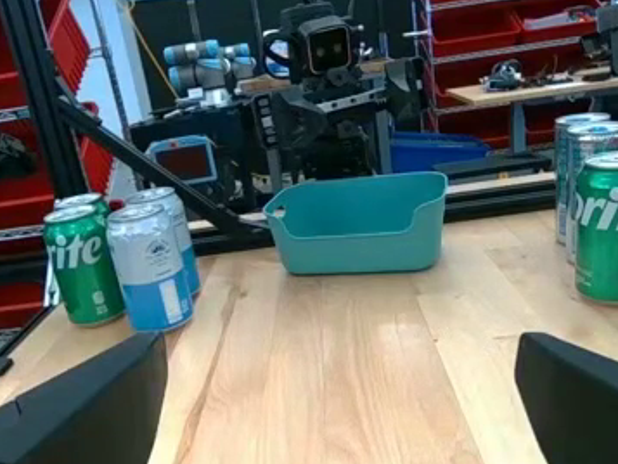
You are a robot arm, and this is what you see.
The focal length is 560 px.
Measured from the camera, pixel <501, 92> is 256.0 cm away.
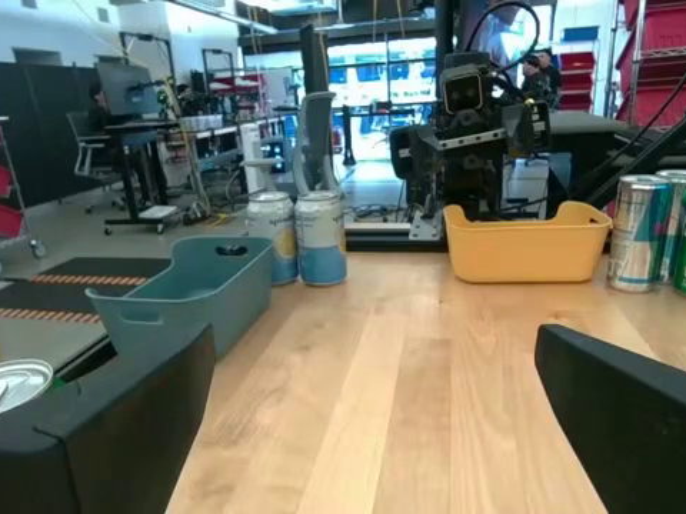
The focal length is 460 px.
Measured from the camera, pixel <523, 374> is 42.1 cm away.
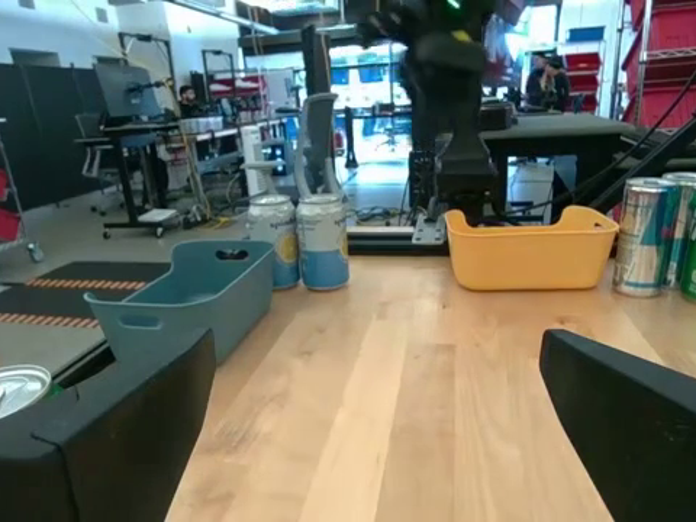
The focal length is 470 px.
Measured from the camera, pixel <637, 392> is 7.8 cm away.
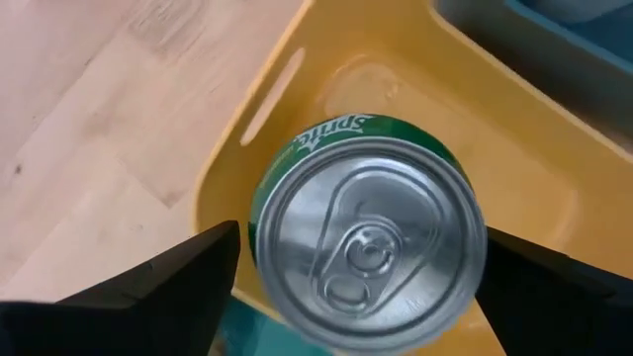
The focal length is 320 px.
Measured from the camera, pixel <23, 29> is 19.5 cm away.
